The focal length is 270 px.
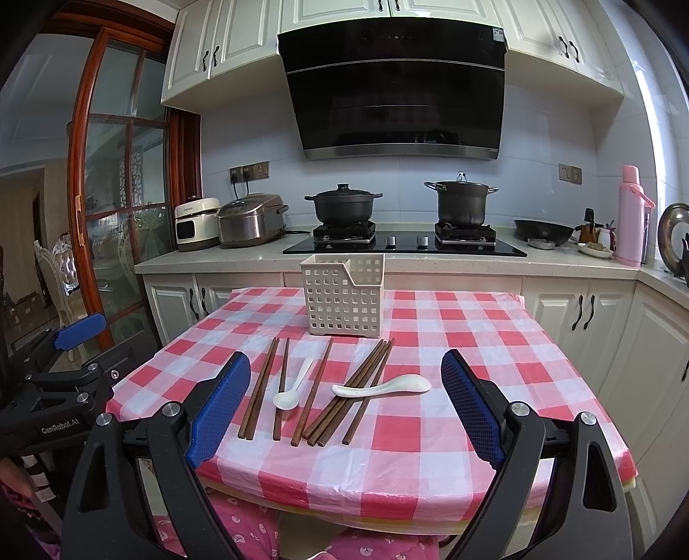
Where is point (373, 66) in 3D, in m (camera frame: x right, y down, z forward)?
(0.106, -0.859, 0.785)

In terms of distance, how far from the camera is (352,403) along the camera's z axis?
1.091ft

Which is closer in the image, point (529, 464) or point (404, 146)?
point (529, 464)

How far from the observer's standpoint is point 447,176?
1.146 meters

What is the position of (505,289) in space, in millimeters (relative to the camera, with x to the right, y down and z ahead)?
(471, 13, 685)

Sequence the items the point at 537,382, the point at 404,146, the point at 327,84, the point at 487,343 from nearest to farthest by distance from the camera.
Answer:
the point at 537,382 < the point at 487,343 < the point at 327,84 < the point at 404,146

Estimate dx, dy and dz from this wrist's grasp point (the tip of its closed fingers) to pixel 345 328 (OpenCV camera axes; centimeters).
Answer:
(-0.3, 4.6, 37.8)

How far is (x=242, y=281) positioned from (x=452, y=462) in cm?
80.9

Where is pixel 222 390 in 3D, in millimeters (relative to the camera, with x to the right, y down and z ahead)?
(-47, 40, 88)

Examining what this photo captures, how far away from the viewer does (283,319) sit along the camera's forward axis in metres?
0.605

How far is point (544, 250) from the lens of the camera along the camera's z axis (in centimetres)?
78.8

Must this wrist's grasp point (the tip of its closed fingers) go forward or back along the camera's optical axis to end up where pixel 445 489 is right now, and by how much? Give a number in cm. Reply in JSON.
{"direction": "forward", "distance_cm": 6.5}

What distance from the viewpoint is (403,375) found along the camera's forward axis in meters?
0.362

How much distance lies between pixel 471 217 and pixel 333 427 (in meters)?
0.837

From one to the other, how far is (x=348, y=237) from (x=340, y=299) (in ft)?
1.700

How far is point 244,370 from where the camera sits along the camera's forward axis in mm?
110

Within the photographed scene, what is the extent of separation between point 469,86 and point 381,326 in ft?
3.325

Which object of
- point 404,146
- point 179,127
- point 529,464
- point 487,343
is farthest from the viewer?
point 179,127

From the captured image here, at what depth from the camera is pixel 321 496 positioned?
209 millimetres

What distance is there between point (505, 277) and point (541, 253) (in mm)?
242

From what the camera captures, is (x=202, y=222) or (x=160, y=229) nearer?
(x=202, y=222)

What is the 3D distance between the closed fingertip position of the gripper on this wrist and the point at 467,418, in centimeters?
6.5

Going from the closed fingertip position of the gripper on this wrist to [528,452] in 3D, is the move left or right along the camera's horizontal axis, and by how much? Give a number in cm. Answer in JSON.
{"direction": "right", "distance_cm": 5.1}

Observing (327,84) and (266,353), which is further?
(327,84)

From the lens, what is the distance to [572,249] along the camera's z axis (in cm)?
80.0

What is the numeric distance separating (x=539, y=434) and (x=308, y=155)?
1293 millimetres

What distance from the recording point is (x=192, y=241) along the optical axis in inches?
42.84
